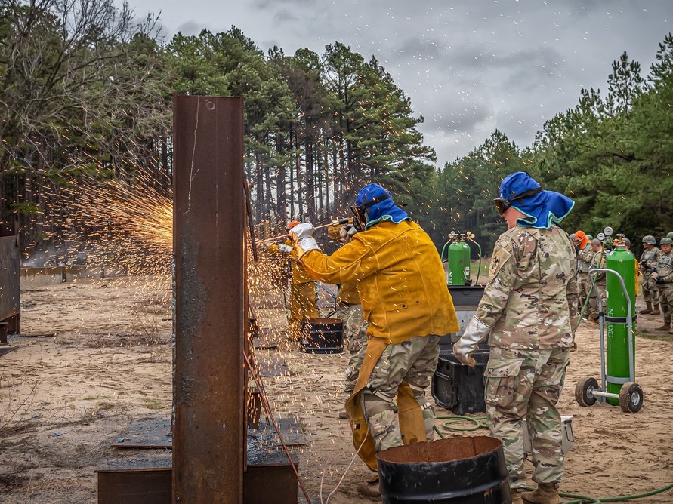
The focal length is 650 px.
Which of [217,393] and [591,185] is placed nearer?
[217,393]

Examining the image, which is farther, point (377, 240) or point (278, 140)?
point (278, 140)

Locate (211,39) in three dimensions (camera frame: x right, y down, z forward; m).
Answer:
(-8.43, -14.39, 44.00)

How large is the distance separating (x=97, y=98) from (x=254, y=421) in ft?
66.1

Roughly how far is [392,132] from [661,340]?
1010 inches

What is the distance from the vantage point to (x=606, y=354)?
7.99 m

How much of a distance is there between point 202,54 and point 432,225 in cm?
2539

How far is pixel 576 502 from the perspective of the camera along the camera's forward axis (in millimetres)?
4258

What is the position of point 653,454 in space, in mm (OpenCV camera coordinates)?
(2668, 1706, 5441)

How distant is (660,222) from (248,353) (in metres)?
33.4

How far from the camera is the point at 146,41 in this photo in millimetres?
32024

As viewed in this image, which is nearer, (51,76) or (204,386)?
(204,386)

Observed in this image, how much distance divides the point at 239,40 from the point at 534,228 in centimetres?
4316

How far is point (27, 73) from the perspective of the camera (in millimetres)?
20998

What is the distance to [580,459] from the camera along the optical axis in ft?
17.6

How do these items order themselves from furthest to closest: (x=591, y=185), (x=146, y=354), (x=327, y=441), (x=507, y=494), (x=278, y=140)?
1. (x=278, y=140)
2. (x=591, y=185)
3. (x=146, y=354)
4. (x=327, y=441)
5. (x=507, y=494)

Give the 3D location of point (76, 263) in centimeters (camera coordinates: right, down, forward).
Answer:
(-1181, 53, 2959)

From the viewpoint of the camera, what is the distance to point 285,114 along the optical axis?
37242mm

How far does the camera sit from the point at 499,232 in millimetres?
58671

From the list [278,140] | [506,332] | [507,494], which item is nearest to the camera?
[507,494]

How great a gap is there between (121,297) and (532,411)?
52.8 ft

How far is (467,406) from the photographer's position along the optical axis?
260 inches

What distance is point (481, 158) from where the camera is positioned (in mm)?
64268
